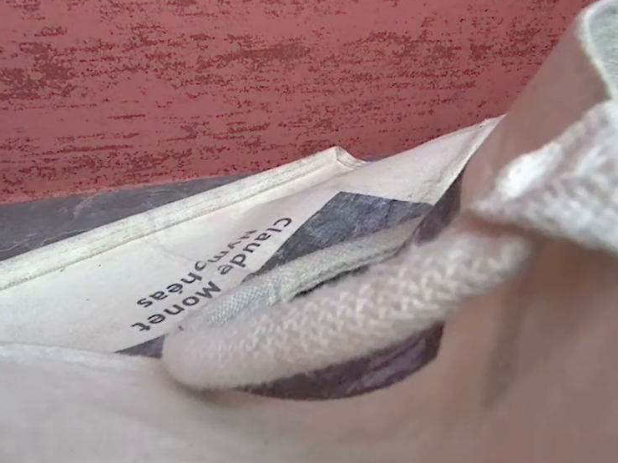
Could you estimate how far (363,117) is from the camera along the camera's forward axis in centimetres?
69.5

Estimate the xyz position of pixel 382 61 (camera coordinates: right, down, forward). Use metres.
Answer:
(0.087, -0.191, 0.665)

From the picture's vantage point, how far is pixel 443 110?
0.743 meters

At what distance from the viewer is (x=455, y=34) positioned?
2.268 ft

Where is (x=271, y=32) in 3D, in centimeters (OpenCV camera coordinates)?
(-4.1, -19.9, 59.2)

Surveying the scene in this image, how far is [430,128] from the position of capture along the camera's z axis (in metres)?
0.748

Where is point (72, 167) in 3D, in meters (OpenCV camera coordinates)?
(-0.246, -0.064, 0.579)

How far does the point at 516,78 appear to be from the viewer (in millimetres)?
771

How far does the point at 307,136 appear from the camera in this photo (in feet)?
2.216

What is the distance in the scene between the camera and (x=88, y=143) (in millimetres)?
574

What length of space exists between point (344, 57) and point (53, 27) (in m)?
0.307

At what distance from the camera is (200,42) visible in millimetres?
567

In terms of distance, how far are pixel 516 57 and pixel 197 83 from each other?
43.7 centimetres

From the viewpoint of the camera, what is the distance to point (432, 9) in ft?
2.162
